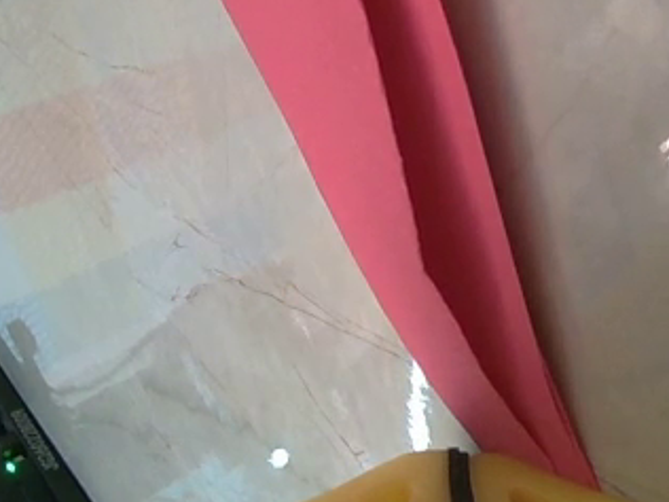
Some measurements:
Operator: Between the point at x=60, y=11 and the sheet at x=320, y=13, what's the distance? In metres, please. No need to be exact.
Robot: 0.09m
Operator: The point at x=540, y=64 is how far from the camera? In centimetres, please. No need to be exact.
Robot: 6cm
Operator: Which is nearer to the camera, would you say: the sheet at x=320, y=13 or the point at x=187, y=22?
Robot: The sheet at x=320, y=13
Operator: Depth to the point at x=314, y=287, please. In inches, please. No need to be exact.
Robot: 4in
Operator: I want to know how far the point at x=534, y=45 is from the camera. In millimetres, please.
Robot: 60mm
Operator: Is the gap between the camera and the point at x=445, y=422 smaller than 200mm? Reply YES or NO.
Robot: YES
